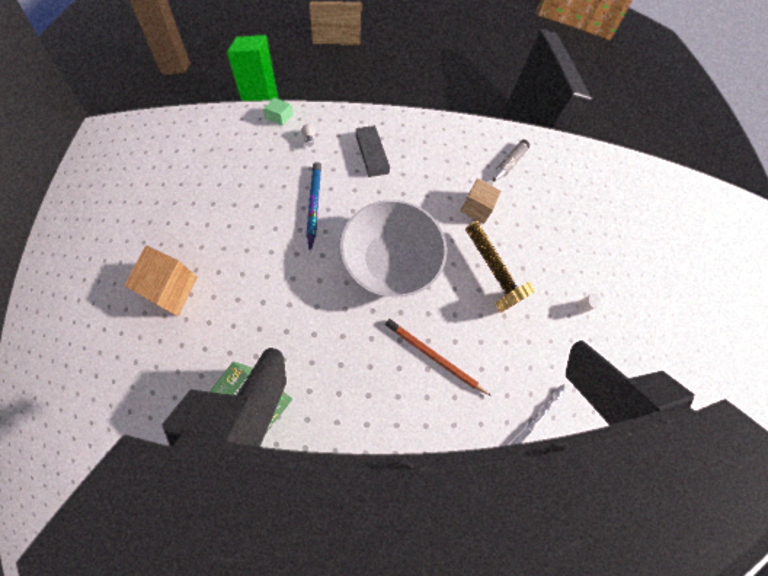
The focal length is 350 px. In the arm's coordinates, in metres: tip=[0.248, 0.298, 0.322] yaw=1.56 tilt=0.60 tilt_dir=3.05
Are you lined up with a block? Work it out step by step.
Block: at (480, 201)
Where the gripper would land if lowered vertically: (382, 387)
Error right in the picture ≈ 0.116 m
Error up in the picture ≈ 0.206 m
Picture right, in the arm's axes = (cos(yaw), sin(yaw)) = (cos(1.56), sin(1.56)) = (0.011, 1.000)
Picture up, in the arm's axes = (-sin(yaw), cos(yaw)) = (-1.000, 0.011)
Move = error right × picture right + error up × picture up = 0.116 × (0.011, 1.000) + 0.206 × (-1.000, 0.011) = (-0.205, 0.118) m
Target = tip + move = (0.248, 0.298) + (-0.205, 0.118) = (0.043, 0.416) m
Length of the move = √((-0.205)² + 0.118²) = 0.237 m
Lined up (within 0.02 m)? 0.237 ≥ 0.02, so no
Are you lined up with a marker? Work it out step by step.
Marker: at (313, 204)
Where the gripper would land if lowered vertically: (382, 387)
Error right in the picture ≈ -0.082 m
Error up in the picture ≈ 0.208 m
Picture right, in the arm's axes = (cos(yaw), sin(yaw)) = (cos(1.56), sin(1.56)) = (0.011, 1.000)
Picture up, in the arm's axes = (-sin(yaw), cos(yaw)) = (-1.000, 0.011)
Move = error right × picture right + error up × picture up = -0.082 × (0.011, 1.000) + 0.208 × (-1.000, 0.011) = (-0.209, -0.080) m
Target = tip + move = (0.248, 0.298) + (-0.209, -0.080) = (0.039, 0.218) m
Length of the move = √((-0.209)² + (-0.080)²) = 0.224 m
Lined up (within 0.02 m)? 0.224 ≥ 0.02, so no
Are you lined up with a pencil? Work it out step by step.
Pencil: at (435, 357)
Where the gripper would land if lowered vertically: (382, 387)
Error right in the picture ≈ 0.055 m
Error up in the picture ≈ 0.031 m
Picture right, in the arm's axes = (cos(yaw), sin(yaw)) = (cos(1.56), sin(1.56)) = (0.011, 1.000)
Picture up, in the arm's axes = (-sin(yaw), cos(yaw)) = (-1.000, 0.011)
Move = error right × picture right + error up × picture up = 0.055 × (0.011, 1.000) + 0.031 × (-1.000, 0.011) = (-0.030, 0.055) m
Target = tip + move = (0.248, 0.298) + (-0.030, 0.055) = (0.218, 0.353) m
Length of the move = √((-0.030)² + 0.055²) = 0.063 m
Lined up (within 0.02 m)? 0.063 ≥ 0.02, so no
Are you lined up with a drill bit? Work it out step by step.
Drill bit: at (538, 416)
Where the gripper would land if lowered vertically: (382, 387)
Error right in the picture ≈ 0.172 m
Error up in the picture ≈ -0.044 m
Picture right, in the arm's axes = (cos(yaw), sin(yaw)) = (cos(1.56), sin(1.56)) = (0.011, 1.000)
Picture up, in the arm's axes = (-sin(yaw), cos(yaw)) = (-1.000, 0.011)
Move = error right × picture right + error up × picture up = 0.172 × (0.011, 1.000) + (-0.044) × (-1.000, 0.011) = (0.046, 0.172) m
Target = tip + move = (0.248, 0.298) + (0.046, 0.172) = (0.294, 0.470) m
Length of the move = √(0.046² + 0.172²) = 0.178 m
Lined up (within 0.02 m)? 0.178 ≥ 0.02, so no
